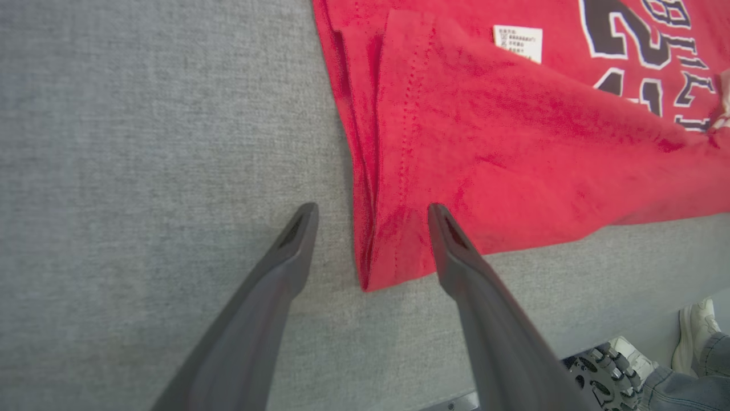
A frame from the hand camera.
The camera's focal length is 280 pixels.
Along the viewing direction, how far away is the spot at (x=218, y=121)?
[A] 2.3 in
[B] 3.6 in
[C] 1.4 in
B
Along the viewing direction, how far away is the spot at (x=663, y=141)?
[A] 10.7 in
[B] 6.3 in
B
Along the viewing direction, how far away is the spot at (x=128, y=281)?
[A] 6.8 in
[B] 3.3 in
B
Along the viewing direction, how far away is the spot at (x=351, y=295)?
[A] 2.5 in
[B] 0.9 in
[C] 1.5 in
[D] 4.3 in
D
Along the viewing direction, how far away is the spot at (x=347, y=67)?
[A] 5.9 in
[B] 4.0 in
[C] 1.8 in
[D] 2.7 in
B
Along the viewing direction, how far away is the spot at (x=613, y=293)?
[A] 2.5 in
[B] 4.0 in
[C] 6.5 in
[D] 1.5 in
C
